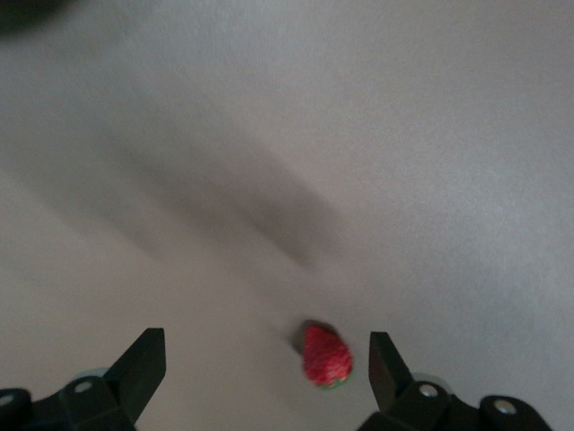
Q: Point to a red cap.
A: Not in view.
